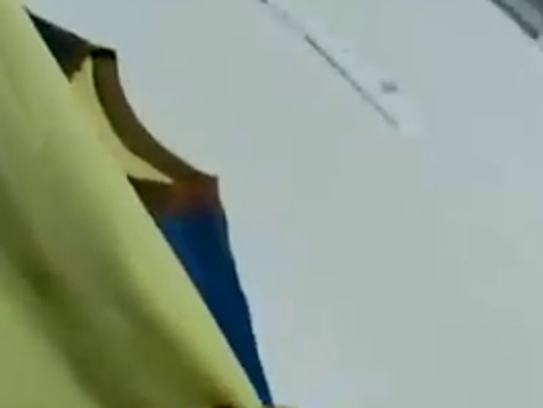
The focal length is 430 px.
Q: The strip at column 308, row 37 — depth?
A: roughly 362 millimeters
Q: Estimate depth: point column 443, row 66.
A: roughly 433 millimeters
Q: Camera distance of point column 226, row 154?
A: roughly 255 millimeters
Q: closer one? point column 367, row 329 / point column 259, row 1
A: point column 367, row 329
